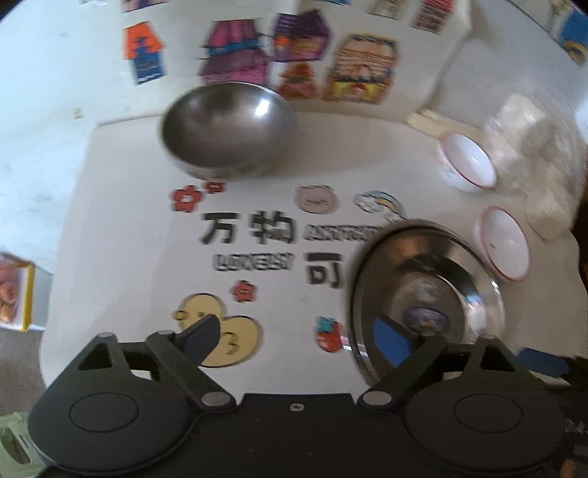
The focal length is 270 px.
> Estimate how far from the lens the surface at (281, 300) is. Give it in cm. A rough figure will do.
23 centimetres.
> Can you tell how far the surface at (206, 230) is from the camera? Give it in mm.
239 millimetres.
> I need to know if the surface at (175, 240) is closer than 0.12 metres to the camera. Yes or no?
No.
